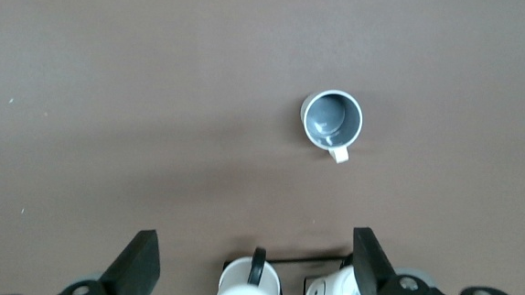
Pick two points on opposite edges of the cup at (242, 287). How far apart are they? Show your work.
Physical size ≈ 8.9 cm
Edges: (219, 287), (279, 287)
Size in pixels = 279 − 219 = 60 px
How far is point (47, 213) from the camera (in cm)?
59.9
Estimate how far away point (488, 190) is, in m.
0.603
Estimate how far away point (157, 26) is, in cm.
56.9
